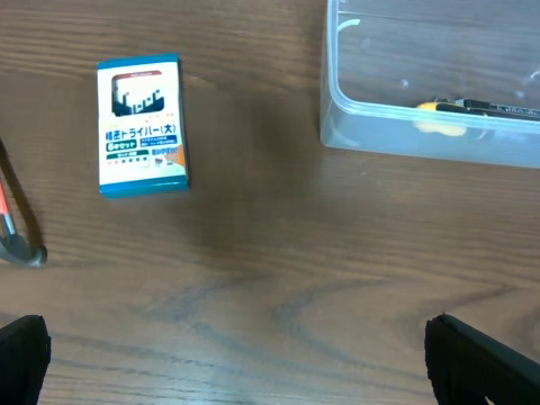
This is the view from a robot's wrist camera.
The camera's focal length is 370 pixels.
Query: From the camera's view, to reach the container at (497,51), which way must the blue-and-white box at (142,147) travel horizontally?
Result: Right
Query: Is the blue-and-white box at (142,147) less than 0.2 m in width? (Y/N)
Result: Y
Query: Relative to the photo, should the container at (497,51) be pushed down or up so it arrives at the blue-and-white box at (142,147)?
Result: Down
